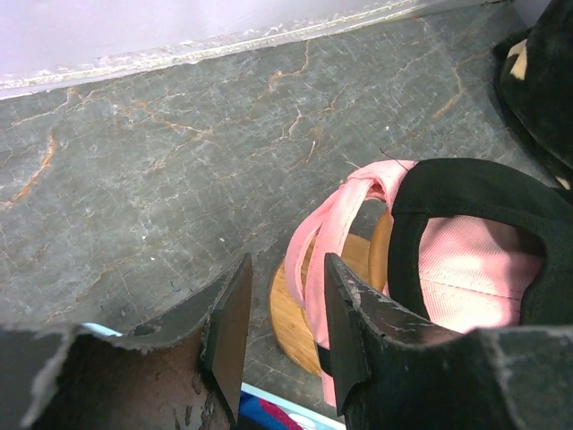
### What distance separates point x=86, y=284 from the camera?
13.2 inches

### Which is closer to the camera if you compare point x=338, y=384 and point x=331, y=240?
point x=338, y=384

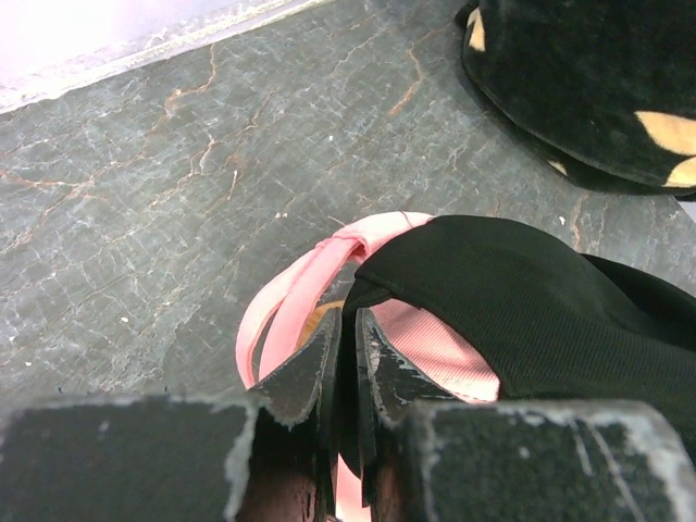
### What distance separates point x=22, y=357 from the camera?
12.7 inches

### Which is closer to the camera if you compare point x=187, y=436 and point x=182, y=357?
point x=187, y=436

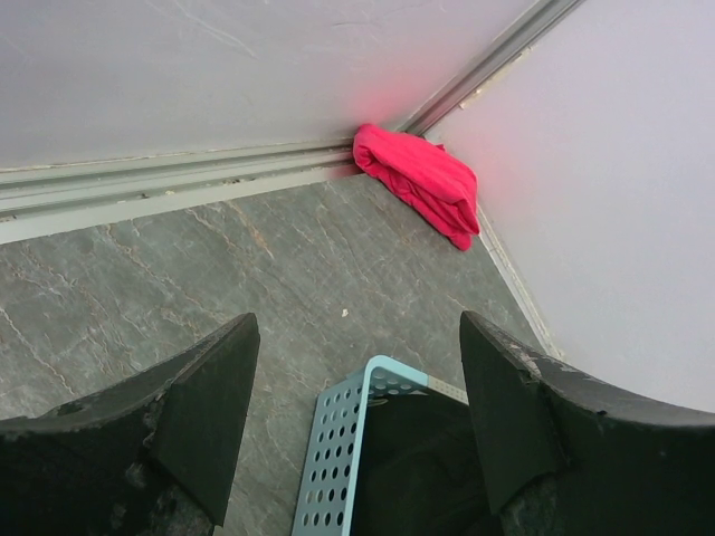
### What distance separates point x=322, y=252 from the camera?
18.3 inches

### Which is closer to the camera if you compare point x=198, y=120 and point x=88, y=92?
point x=88, y=92

